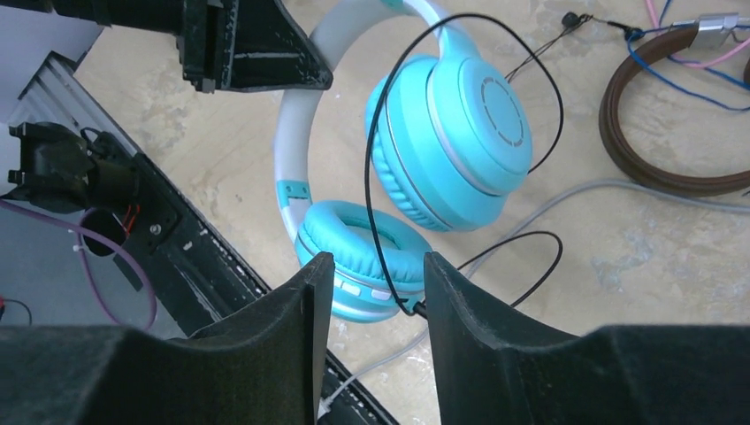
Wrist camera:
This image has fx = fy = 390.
Input: In which direction, leftward or rightward from the camera, would a sideways sweep of the brown headband near <673, 42> bring it into contact with the white plastic headband near <329, 37>?
A: rightward
B: leftward
Output: B
Input: As a shutter curtain closes across the frame starting from the left, which is hidden last, the white plastic headband near <329, 37> or the brown headband near <673, 42>?
A: the brown headband
B: the white plastic headband
Output: A
